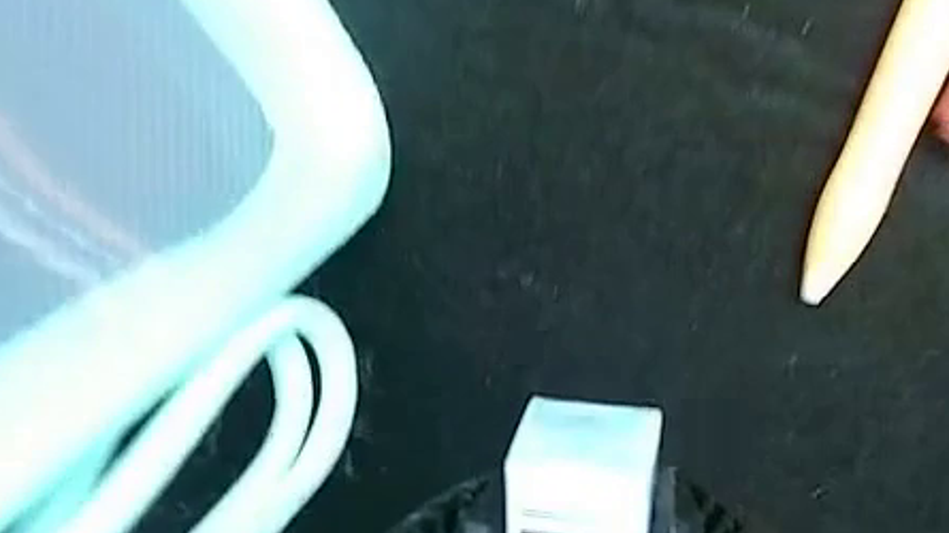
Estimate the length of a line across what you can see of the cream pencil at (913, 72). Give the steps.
True span ≈ 1.2 cm
Opposite edges: (879, 57), (941, 85)
Span in the image = √((941 - 879)² + (85 - 57)²) = 68 px
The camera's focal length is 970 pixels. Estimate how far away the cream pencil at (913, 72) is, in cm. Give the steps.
Depth = focal length × true span / span in the image = 970 × 1.2 / 68 = 17.1 cm
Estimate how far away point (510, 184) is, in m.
0.183
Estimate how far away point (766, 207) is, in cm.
18.3
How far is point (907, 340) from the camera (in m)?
0.192
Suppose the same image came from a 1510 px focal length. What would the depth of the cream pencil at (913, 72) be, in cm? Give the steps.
Depth = focal length × true span / span in the image = 1510 × 1.2 / 68 = 26.6 cm
